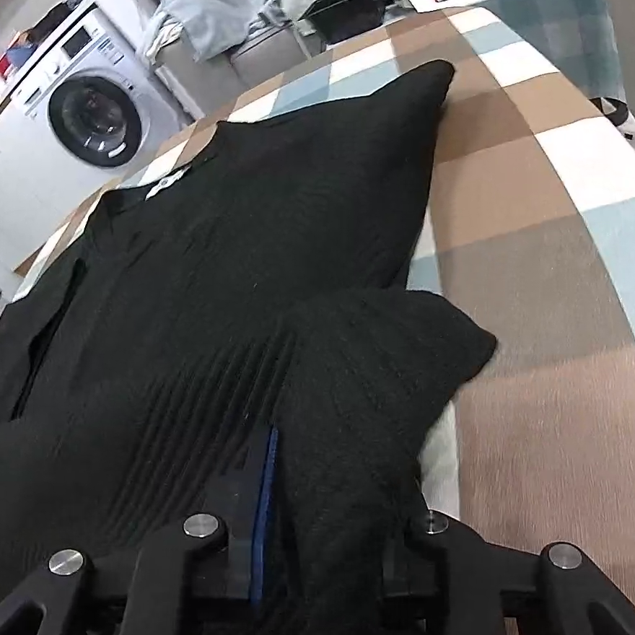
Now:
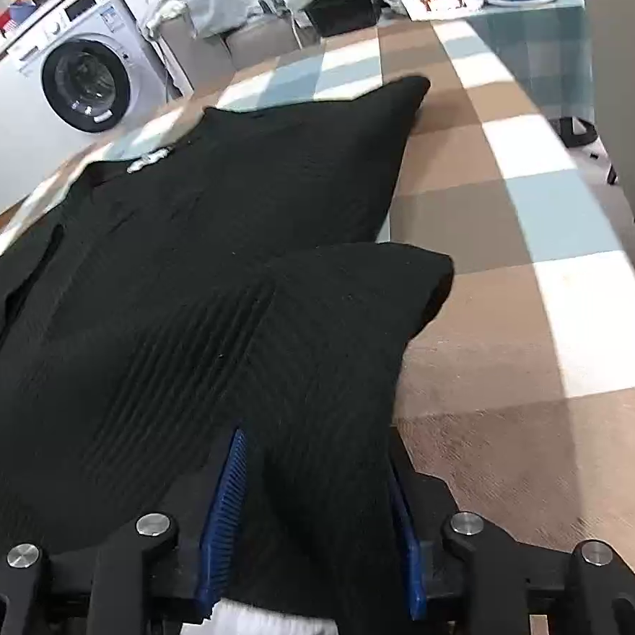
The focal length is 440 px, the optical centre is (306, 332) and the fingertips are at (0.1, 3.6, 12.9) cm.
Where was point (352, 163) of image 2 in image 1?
[376, 173]
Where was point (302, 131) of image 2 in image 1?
[319, 141]
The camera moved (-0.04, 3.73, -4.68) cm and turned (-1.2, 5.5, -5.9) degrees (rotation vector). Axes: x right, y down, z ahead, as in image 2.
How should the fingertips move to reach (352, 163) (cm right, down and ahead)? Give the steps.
Same point in image 1: (376, 173)
Lens distortion: too large to triangulate
Depth ≈ 23.2 cm
Right of the camera ≈ 2.6 cm
Down from the camera ≈ -9.4 cm
From the fingertips = (right, down, depth) − fingertips = (2.6, -9.4, 23.2) − (0.1, 3.6, 12.9) = (2.5, -13.0, 10.3) cm
Is that point where the fingertips would close? no
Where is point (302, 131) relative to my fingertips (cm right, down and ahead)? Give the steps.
Same point in image 1: (319, 141)
Lens distortion: too large to triangulate
Depth ≈ 28.5 cm
Right of the camera ≈ -0.3 cm
Down from the camera ≈ -14.0 cm
From the fingertips = (right, down, depth) − fingertips = (-0.3, -14.0, 28.5) − (0.1, 3.6, 12.9) = (-0.4, -17.6, 15.6) cm
Is that point where the fingertips would close? no
